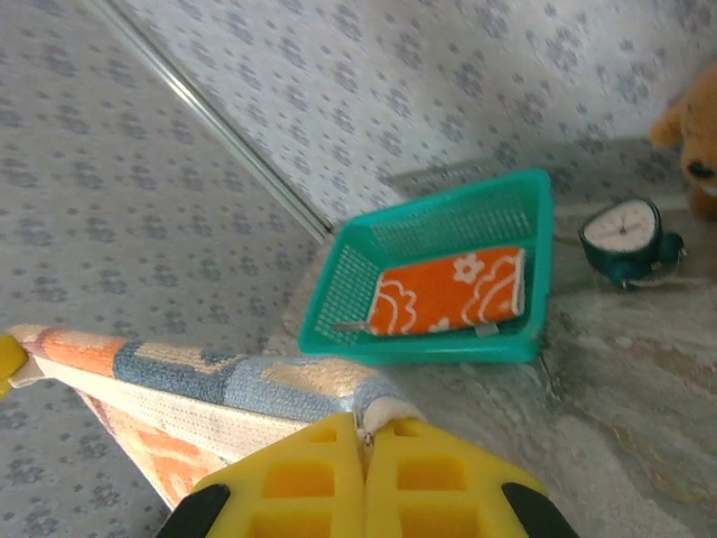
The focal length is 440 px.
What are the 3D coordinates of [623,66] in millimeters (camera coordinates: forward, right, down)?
(466, 284, -218)

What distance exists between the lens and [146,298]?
2.477 feet

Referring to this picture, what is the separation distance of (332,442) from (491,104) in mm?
584

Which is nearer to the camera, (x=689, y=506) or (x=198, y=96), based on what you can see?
(x=689, y=506)

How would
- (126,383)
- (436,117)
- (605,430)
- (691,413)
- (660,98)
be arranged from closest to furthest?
(126,383) → (691,413) → (605,430) → (660,98) → (436,117)

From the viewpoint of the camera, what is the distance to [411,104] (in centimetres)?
63.2

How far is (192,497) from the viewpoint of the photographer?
0.061 metres

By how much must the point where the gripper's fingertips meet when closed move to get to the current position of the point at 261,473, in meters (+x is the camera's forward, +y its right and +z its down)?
(-0.026, -0.016, -0.004)

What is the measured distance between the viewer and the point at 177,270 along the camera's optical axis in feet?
2.606

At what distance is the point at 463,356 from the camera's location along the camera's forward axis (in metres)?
0.554

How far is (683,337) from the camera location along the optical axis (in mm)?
449

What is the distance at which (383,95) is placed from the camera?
25.14 inches

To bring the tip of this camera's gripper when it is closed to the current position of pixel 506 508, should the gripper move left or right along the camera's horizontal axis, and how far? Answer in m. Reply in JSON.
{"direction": "right", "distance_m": 0.018}

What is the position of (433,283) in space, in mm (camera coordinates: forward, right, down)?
(673, 112, 21)

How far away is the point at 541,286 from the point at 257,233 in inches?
24.37

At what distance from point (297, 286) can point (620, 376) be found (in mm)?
683

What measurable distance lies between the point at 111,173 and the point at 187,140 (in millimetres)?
152

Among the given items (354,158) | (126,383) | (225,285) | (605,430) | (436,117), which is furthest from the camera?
(225,285)

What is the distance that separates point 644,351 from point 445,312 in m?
0.244

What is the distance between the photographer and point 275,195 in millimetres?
948

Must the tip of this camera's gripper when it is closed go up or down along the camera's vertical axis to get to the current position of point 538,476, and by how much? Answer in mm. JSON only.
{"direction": "down", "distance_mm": 180}

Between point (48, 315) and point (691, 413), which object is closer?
point (691, 413)

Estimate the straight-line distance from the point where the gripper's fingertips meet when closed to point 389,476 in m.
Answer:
0.028

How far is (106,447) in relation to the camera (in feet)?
2.324

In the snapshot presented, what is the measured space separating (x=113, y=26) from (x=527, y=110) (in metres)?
0.664

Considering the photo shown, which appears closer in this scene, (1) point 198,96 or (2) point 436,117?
(2) point 436,117

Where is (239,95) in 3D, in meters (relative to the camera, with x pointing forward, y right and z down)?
(0.774, -0.215, -0.309)
